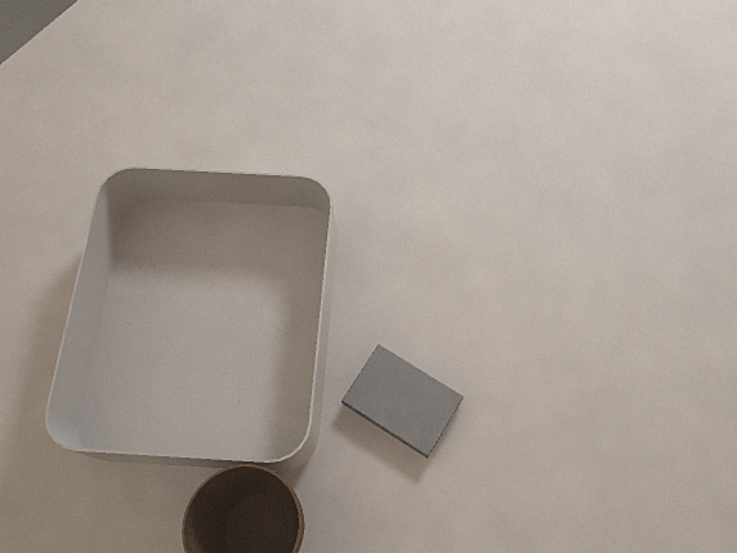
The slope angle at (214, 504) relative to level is 78°.
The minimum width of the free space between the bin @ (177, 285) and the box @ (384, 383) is 0.7in.
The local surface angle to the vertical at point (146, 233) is 90°.
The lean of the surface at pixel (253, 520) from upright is 90°.
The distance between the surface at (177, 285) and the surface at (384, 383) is 8.7in.
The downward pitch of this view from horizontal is 70°.
